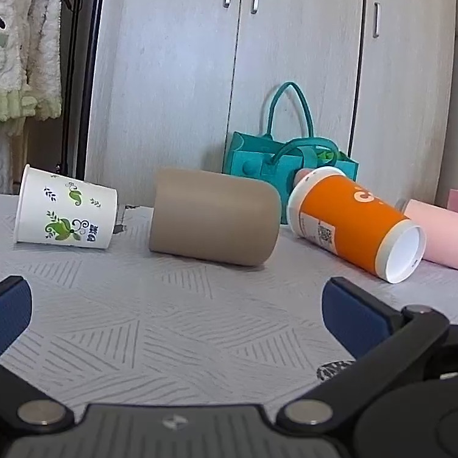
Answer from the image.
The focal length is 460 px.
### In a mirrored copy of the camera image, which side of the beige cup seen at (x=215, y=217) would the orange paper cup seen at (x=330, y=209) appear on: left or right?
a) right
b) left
b

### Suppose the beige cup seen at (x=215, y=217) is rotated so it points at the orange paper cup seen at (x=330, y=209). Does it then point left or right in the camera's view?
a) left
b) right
b

